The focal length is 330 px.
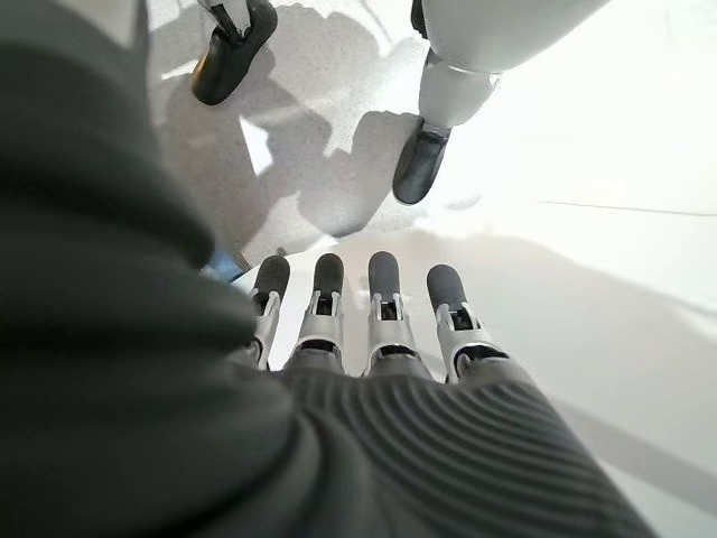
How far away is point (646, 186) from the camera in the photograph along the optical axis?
0.53m

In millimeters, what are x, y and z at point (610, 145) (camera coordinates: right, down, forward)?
(446, -200, 531)

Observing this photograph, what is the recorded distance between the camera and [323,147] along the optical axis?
1.868 ft

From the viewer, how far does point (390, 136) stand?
0.55m

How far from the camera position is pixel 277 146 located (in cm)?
57.8

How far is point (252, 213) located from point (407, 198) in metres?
0.27

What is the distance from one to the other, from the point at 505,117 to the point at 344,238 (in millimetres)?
329

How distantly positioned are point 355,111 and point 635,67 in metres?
0.44

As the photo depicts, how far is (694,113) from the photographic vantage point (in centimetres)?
50.5

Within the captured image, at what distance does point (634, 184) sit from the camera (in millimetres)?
529

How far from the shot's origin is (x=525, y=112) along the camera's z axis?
1.785ft

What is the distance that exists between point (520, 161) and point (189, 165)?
56.8 cm

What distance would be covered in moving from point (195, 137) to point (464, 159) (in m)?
0.47

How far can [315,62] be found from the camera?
54.6cm

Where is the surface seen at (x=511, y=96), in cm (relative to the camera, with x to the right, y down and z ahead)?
(29.5, -28.2, 54.4)

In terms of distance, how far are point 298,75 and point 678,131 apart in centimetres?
60.6

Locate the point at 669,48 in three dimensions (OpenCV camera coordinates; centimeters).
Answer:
(52.6, -34.4, 49.9)

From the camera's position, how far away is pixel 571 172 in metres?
0.55
